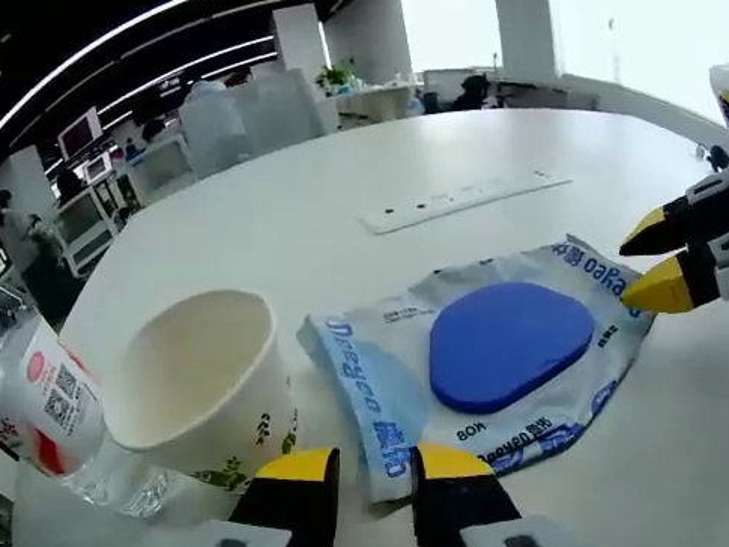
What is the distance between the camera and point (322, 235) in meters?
0.319

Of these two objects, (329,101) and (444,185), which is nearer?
(444,185)

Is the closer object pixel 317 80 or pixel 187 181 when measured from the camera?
pixel 187 181

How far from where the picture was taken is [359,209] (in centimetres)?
35.2

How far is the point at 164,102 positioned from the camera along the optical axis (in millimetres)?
2224

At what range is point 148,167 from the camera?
1.766 m

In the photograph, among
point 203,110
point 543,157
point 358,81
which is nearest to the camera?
point 543,157

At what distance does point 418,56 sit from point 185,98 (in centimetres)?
289.9

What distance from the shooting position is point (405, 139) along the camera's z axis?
24.39 inches

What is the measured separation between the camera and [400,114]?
3.251m

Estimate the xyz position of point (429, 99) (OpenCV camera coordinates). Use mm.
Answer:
(500, -1385, 2216)

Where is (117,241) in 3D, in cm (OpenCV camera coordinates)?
(-53.2, -9.0, 53.8)

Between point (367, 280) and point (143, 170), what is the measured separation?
2.313 m

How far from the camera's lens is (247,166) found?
712mm

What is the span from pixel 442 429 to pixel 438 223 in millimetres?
209

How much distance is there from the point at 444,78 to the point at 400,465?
2.948 m

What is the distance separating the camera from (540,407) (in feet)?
0.422

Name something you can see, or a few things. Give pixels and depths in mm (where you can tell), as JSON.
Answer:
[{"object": "flat white power strip", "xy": [462, 200], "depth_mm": 334}, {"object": "wet-wipe pack", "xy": [484, 358], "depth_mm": 152}, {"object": "blue lid", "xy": [510, 343], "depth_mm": 156}, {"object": "white paper cup", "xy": [202, 388], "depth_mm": 120}, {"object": "clear plastic bottle", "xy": [18, 373]}]
